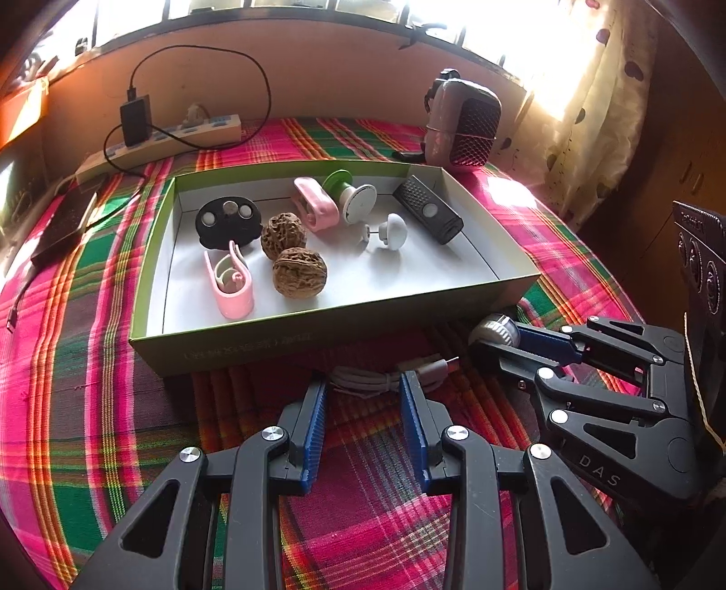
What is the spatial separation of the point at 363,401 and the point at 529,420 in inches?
4.03

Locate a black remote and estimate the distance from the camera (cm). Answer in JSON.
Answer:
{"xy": [429, 209], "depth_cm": 21.1}

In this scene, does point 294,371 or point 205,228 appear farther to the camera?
point 205,228

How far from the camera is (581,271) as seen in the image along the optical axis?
0.859ft

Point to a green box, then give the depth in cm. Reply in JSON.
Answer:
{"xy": [281, 338], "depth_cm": 11.8}

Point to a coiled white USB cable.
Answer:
[385,375]

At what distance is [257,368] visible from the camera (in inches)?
5.01

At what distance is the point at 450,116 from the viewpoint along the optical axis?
0.857ft

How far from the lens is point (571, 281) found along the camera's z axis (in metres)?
0.24

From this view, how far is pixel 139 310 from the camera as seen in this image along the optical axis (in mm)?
97

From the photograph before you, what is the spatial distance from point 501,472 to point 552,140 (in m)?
0.79

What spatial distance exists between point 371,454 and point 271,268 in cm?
12.1

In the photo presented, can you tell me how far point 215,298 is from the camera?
13.2 centimetres

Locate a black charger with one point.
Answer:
[136, 118]

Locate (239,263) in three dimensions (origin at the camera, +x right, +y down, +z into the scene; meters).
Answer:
(-0.067, -0.024, 0.140)

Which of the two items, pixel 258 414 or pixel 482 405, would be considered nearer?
pixel 258 414

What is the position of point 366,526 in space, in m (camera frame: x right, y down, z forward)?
(0.002, 0.092, 0.092)

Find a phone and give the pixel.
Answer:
(63,227)

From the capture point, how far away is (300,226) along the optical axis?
0.16 metres

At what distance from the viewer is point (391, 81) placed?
1.315 feet

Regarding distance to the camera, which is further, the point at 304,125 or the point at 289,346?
the point at 304,125

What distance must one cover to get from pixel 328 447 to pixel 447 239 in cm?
17.6
